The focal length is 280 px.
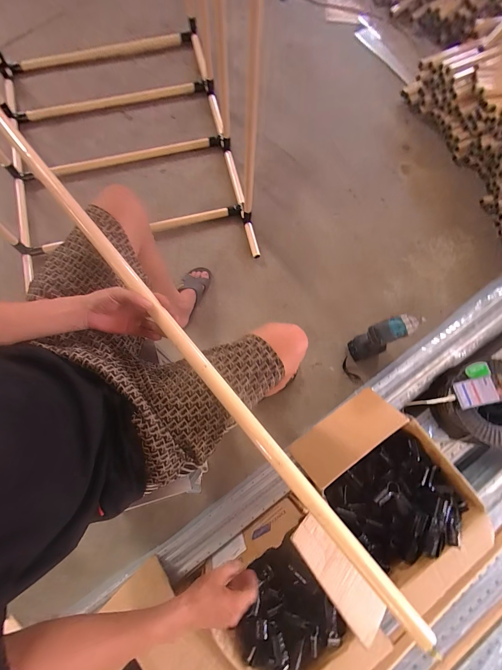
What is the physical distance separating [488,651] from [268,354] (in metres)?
1.03

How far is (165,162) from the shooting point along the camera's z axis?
48.19 inches

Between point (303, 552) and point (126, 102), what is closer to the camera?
point (303, 552)

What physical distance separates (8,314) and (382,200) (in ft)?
4.30

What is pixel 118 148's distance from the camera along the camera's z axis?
119.5 centimetres

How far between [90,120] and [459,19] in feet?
5.34

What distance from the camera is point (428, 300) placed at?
1.09 metres

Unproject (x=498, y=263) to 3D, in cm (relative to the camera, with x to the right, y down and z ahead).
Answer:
(96.4, -25.7, 121.0)

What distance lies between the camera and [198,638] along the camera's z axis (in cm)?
54.7

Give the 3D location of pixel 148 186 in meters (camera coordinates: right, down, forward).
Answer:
(-0.430, -0.591, 1.216)

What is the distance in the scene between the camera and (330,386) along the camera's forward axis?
0.98m

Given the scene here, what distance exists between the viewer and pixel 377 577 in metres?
0.37

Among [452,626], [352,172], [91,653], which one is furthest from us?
[352,172]

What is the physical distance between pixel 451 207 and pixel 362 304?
23.07 inches

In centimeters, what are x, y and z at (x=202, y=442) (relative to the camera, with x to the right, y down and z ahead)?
(-8.4, 18.7, 44.8)

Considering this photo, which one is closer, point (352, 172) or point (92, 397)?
point (92, 397)

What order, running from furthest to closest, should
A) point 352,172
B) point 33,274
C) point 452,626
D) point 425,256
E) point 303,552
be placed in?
1. point 352,172
2. point 425,256
3. point 33,274
4. point 452,626
5. point 303,552

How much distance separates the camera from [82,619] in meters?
0.32

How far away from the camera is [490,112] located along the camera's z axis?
120.9cm

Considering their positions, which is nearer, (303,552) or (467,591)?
(303,552)

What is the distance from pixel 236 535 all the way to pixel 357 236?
3.870 feet

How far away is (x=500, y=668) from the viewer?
0.67 meters

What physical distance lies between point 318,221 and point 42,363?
112.0 cm
